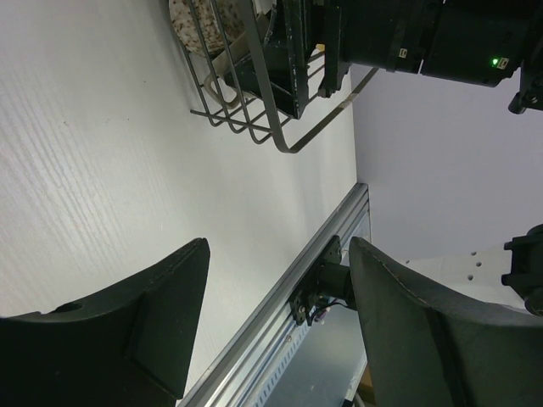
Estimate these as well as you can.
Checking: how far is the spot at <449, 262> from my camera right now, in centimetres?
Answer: 44.7 cm
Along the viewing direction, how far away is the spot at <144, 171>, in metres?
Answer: 0.291 m
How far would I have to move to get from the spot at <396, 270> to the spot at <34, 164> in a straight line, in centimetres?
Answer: 23.5 cm
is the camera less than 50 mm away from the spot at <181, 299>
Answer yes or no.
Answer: no
